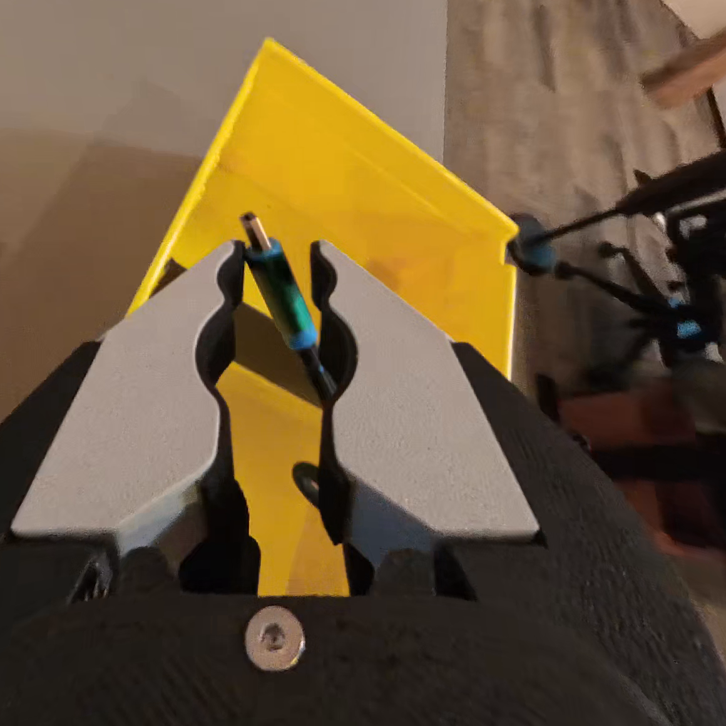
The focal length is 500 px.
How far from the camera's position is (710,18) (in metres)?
4.000

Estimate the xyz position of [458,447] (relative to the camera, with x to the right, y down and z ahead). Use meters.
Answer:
(0.013, 0.011, 0.081)

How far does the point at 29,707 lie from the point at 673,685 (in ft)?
0.203

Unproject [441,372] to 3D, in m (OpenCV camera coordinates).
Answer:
(0.013, 0.000, 0.093)

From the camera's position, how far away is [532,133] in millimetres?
2151

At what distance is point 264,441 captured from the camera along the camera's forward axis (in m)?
0.321

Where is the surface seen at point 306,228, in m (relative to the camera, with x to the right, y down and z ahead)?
(-0.044, -0.106, 0.372)

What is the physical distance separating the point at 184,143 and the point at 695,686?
0.356m

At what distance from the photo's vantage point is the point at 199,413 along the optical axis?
0.260 feet

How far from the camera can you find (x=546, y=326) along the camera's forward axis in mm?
1877

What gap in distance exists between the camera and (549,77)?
2.398m

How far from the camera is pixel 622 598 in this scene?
67mm

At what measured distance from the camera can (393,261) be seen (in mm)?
409

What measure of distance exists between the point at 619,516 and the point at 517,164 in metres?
2.193

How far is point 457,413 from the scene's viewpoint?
86mm
